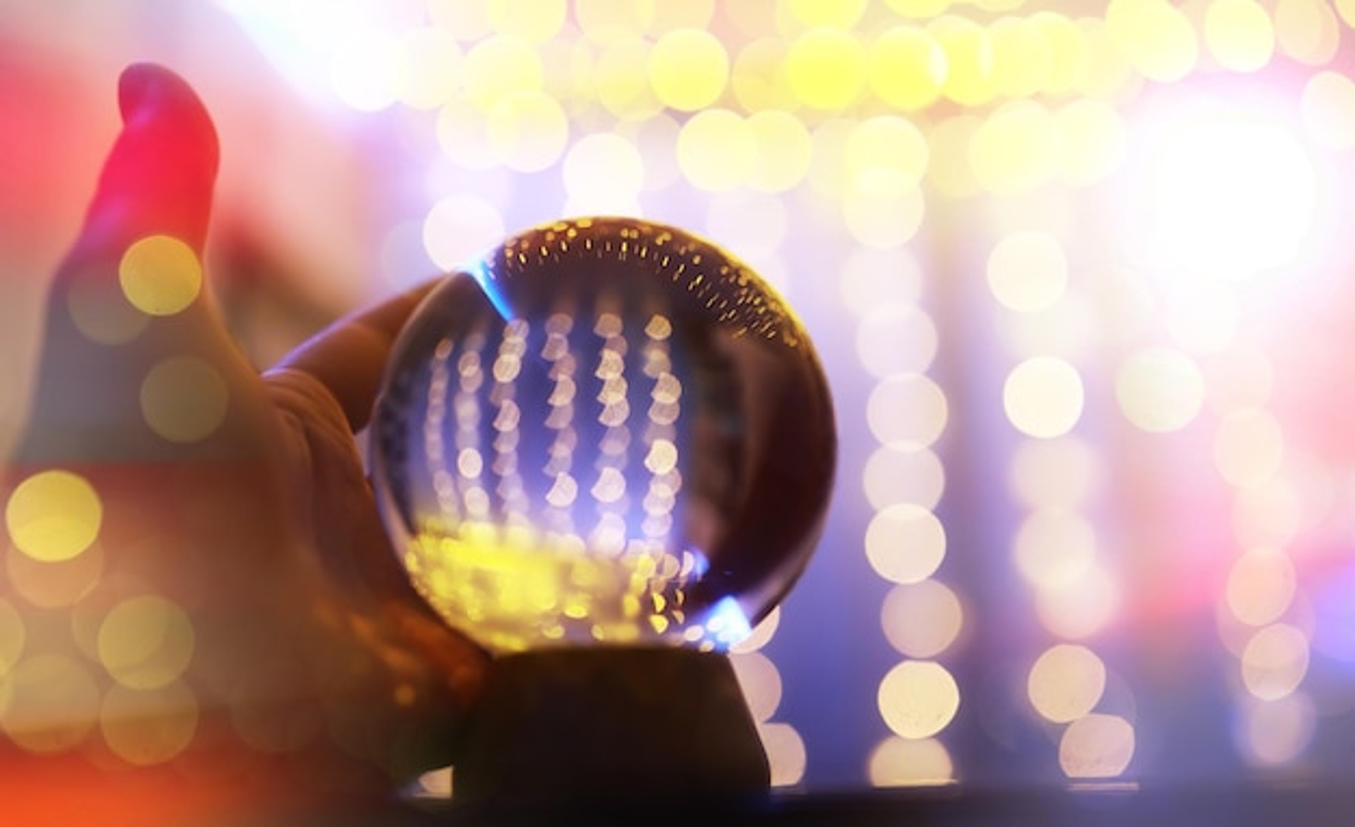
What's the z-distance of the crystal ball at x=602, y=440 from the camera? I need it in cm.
That's 35.8 centimetres.
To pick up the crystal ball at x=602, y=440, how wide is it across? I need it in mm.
The crystal ball at x=602, y=440: about 80 millimetres.
